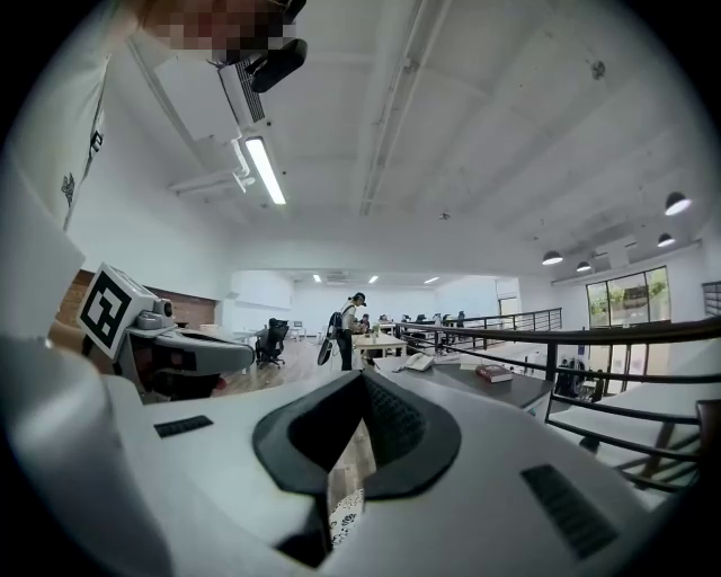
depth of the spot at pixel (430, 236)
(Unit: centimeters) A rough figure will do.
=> Around 391 cm.
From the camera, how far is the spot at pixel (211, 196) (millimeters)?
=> Around 2268 mm.
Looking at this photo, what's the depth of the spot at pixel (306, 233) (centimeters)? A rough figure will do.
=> Around 356 cm.
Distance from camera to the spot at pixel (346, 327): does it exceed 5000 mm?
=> No.
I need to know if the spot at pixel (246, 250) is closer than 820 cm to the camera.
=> Yes.
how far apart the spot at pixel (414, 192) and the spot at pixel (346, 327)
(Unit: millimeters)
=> Around 2998 mm.
